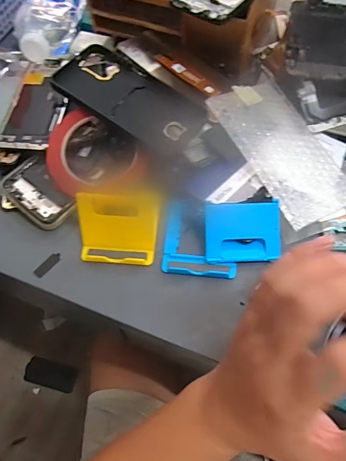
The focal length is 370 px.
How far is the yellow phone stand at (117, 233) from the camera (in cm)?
35.3
